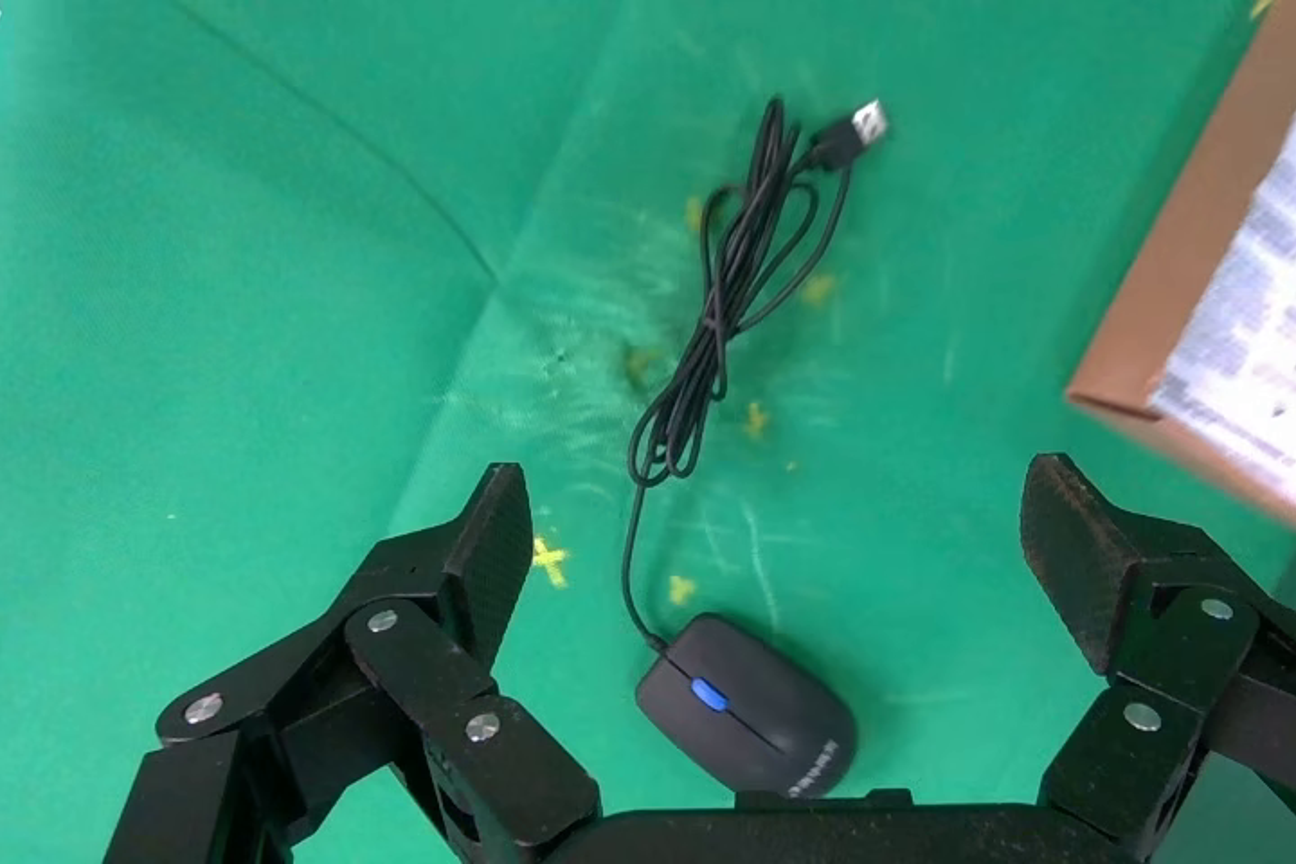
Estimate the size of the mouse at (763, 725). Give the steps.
Actual span ≈ 9.6 cm
Edges: (662, 651), (837, 780)
Span in pixels = √((837 - 662)² + (780 - 651)²) = 217 px
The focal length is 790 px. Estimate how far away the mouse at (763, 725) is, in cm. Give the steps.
Depth = focal length × actual span / span in pixels = 790 × 9.6 / 217 = 34.9 cm
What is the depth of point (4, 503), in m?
0.25
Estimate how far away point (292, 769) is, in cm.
9.1
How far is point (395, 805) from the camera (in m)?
0.32
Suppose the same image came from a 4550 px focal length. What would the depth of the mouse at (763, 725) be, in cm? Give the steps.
Depth = focal length × actual span / span in pixels = 4550 × 9.6 / 217 = 201.3 cm
